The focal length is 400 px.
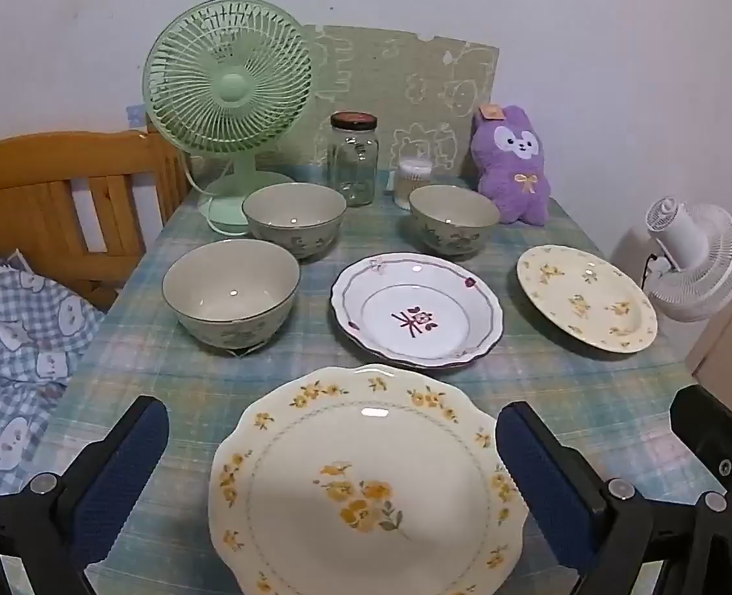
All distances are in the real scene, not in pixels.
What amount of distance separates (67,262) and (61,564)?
3.211ft

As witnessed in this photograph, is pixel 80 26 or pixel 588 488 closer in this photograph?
pixel 588 488

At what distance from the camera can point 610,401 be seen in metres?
0.346

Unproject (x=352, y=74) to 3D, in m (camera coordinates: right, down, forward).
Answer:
(-0.016, -0.381, 0.606)

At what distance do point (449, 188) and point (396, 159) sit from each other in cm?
20.4

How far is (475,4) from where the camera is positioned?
0.529 meters

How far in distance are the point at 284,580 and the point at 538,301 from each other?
0.365 m

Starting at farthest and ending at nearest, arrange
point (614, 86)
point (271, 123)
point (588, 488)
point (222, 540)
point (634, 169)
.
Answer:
point (634, 169) → point (614, 86) → point (271, 123) → point (222, 540) → point (588, 488)

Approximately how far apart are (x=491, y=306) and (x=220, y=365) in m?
0.275

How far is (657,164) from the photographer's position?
0.722 metres

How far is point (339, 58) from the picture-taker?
585 mm

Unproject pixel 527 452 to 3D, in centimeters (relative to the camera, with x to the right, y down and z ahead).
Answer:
(4.0, 3.8, 8.7)

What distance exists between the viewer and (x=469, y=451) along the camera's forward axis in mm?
280

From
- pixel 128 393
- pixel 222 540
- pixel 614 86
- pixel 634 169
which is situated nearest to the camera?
pixel 222 540

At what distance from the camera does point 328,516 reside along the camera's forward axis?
245 millimetres

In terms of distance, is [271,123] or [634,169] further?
[634,169]

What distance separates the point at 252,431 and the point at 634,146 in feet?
3.008

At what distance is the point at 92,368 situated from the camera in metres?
0.314

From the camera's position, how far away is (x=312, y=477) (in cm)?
26.6

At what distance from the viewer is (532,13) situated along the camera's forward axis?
0.535m

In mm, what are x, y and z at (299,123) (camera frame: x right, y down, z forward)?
(-115, -310, 655)

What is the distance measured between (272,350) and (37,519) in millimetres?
323

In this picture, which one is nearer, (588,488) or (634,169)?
(588,488)
